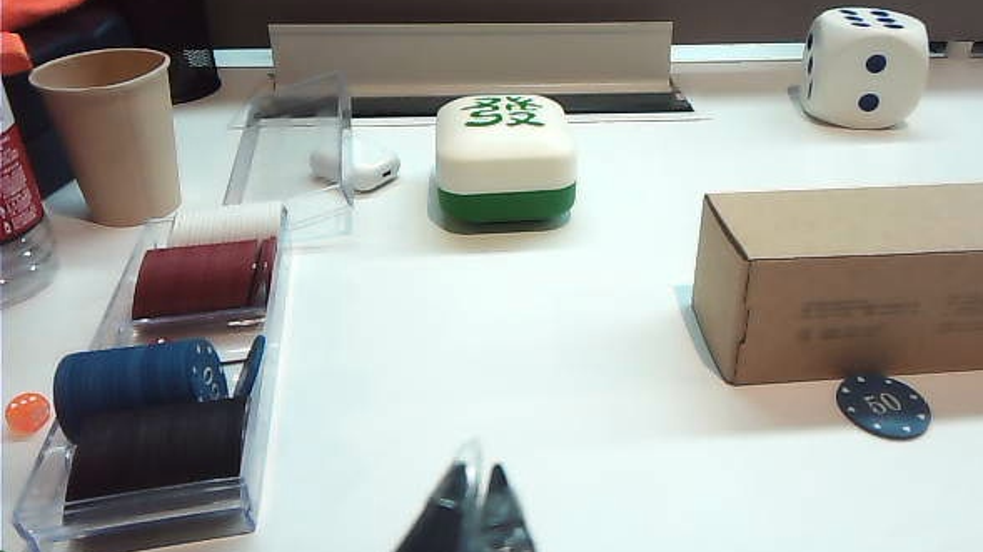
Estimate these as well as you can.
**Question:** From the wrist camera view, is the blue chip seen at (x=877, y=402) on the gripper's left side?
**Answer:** Nope

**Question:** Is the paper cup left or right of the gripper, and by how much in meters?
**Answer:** left: 0.242

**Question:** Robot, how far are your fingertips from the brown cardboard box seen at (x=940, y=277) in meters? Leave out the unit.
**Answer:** 0.298

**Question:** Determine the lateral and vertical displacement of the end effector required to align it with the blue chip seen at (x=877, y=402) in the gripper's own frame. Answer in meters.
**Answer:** right: 0.152, down: 0.164

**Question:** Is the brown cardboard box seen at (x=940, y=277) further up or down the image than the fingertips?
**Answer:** Up

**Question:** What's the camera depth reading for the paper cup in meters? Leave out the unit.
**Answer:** 0.427

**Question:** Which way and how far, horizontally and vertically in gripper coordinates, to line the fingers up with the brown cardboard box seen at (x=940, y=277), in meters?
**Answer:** right: 0.178, down: 0.114

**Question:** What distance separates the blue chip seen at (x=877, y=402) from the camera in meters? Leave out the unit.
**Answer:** 0.335

